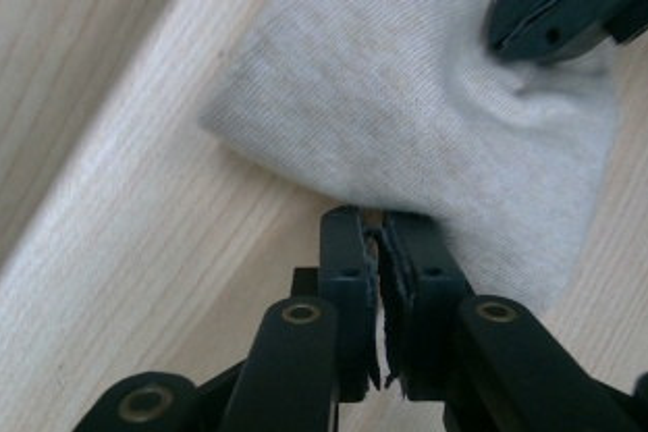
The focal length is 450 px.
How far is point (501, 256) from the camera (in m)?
0.089
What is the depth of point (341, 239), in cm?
8.7
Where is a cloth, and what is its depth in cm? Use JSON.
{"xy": [366, 98], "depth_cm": 8.0}
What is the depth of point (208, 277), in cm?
10.6
